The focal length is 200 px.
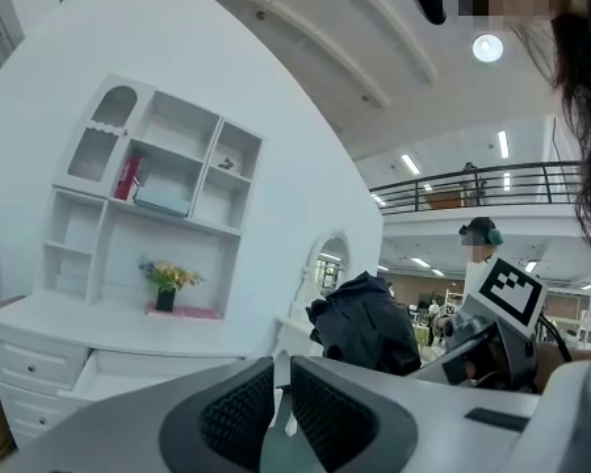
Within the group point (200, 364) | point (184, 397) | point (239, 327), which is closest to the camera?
point (184, 397)

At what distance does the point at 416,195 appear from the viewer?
14.825ft

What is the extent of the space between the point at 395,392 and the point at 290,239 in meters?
1.56

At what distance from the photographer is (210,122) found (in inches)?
43.42

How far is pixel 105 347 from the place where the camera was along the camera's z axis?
1.317 ft

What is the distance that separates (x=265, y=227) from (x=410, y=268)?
5.72m

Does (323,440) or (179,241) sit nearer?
(323,440)

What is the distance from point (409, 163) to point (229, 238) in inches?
220.64

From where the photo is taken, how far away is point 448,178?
418.4 centimetres

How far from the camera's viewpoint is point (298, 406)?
3.41 inches

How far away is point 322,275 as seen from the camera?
1.84m

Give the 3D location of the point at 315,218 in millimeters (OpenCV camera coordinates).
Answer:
(185, -162, 1808)

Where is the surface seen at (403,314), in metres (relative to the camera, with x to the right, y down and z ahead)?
(0.105, 0.072, 0.170)

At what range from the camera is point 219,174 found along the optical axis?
1.09m

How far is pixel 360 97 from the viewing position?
15.946 feet

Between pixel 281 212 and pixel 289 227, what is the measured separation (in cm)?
14.4

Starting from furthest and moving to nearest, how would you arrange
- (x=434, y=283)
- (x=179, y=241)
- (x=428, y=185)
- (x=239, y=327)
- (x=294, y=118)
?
(x=434, y=283) > (x=428, y=185) > (x=294, y=118) > (x=239, y=327) > (x=179, y=241)

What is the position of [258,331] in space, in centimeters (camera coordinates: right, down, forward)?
(-28.1, 72.4, 137.8)

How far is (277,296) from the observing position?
1.51m

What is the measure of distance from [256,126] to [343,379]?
1703 millimetres

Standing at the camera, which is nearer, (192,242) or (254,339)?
(192,242)

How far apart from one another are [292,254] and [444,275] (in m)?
5.69

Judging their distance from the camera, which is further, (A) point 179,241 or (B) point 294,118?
(B) point 294,118
